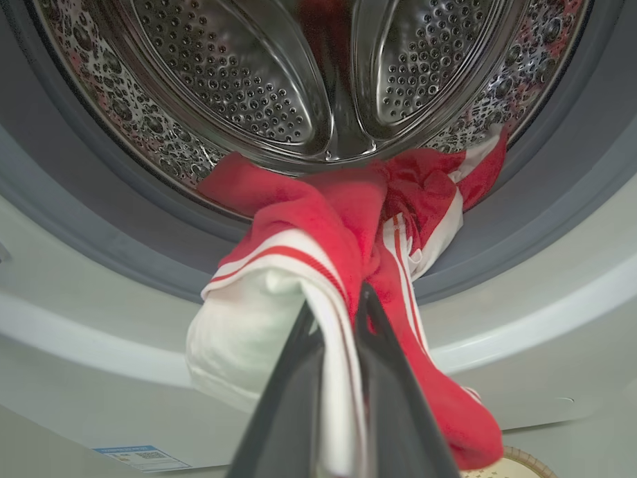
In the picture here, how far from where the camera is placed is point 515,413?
340 mm

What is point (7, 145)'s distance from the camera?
136 mm

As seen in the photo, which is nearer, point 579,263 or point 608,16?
point 608,16

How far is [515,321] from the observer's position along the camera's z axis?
229 millimetres

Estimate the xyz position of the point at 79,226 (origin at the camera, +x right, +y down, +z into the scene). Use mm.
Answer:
(-112, -5, 164)

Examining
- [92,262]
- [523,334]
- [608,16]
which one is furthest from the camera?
[523,334]

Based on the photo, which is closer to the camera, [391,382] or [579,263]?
[391,382]

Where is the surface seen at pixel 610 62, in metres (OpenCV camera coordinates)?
(0.126, -0.077, 0.129)

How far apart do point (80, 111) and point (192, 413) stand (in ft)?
0.768

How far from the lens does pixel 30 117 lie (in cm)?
14.8

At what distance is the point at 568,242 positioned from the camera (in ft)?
0.592

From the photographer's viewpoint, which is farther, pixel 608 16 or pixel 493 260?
pixel 493 260

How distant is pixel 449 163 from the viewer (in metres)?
0.230

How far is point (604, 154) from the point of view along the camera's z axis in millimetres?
139

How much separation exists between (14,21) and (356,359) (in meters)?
0.194

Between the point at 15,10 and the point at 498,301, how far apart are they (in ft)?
0.978

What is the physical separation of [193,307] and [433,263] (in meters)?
0.149

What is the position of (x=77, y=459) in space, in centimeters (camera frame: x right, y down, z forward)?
(-30.8, 28.3, 44.1)

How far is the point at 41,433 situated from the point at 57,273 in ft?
1.464

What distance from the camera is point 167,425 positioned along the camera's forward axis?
0.298m

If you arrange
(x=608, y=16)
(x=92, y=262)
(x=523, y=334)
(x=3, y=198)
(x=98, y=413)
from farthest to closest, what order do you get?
(x=98, y=413) > (x=523, y=334) > (x=92, y=262) > (x=3, y=198) > (x=608, y=16)

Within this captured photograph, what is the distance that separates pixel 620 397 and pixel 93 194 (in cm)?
60.5

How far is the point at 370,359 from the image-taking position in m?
0.071
